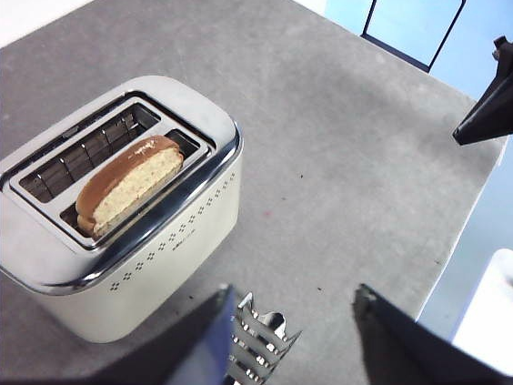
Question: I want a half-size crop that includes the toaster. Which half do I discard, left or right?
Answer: Right.

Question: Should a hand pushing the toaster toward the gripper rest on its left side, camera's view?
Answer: Yes.

